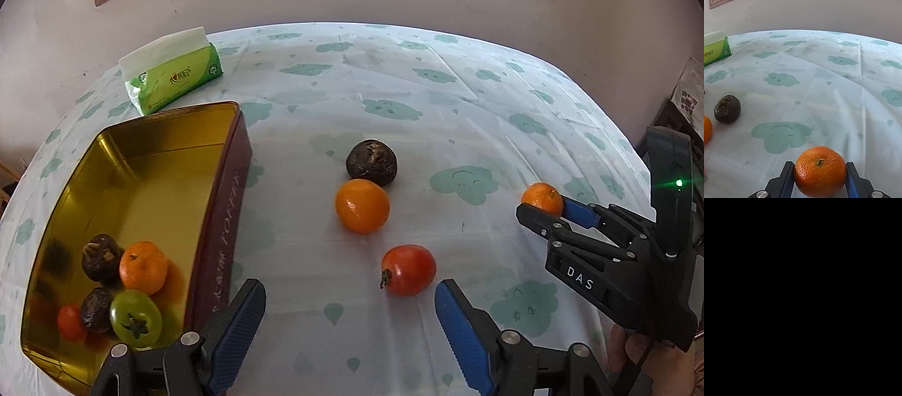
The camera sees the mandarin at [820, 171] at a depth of 9.1 cm.
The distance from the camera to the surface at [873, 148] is 13.9 cm.
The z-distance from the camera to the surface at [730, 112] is 17.9 cm.
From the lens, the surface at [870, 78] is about 25.0 cm away.
